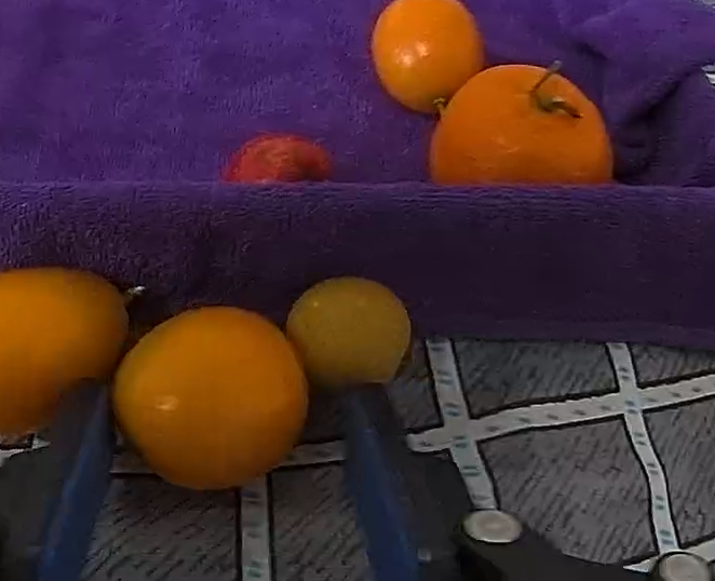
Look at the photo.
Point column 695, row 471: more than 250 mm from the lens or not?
no
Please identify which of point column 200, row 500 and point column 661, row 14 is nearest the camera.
point column 200, row 500
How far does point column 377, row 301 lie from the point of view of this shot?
124 mm
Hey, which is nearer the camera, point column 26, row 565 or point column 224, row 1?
point column 26, row 565
